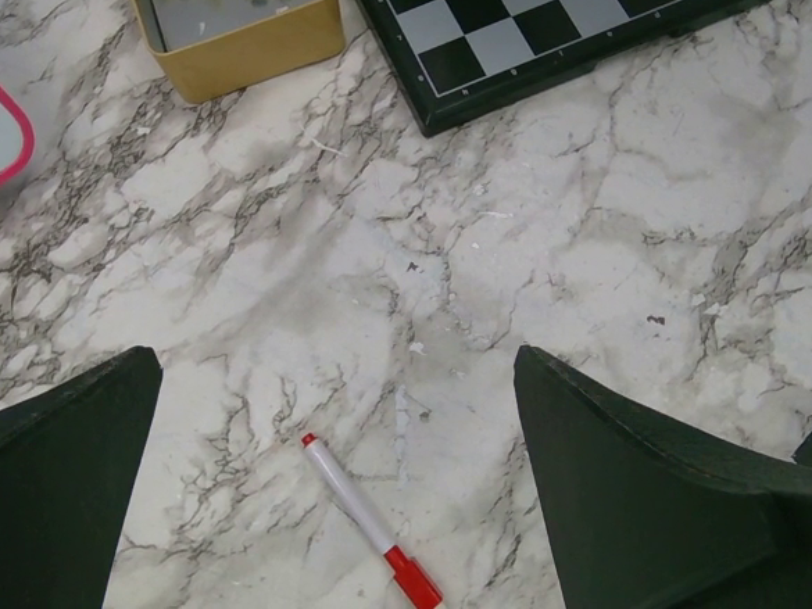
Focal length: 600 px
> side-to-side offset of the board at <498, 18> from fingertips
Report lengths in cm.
9.3 cm to the right.
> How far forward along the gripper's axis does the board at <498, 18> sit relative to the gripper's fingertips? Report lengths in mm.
279 mm.
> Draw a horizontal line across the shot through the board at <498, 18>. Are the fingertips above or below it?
Below.
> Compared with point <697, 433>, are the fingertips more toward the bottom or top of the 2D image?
Top.
